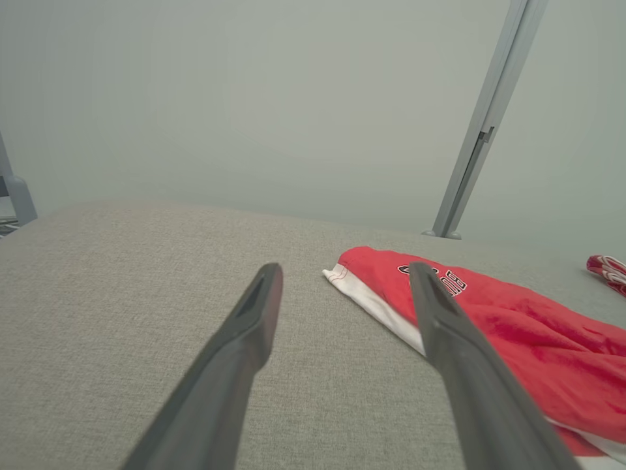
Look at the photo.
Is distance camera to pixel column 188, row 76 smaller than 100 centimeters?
Yep.

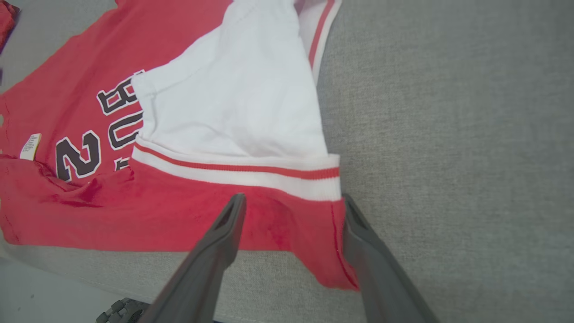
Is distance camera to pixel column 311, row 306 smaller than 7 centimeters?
Nope.

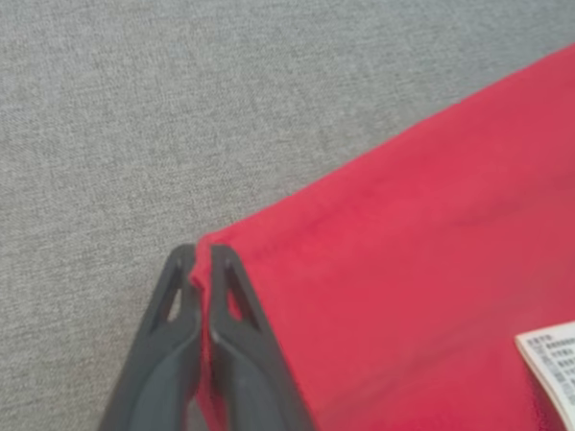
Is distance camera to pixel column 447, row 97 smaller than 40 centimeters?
Yep.

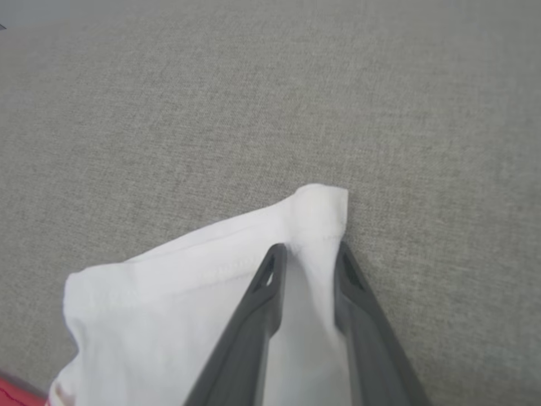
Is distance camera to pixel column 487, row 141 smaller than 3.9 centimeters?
Nope.

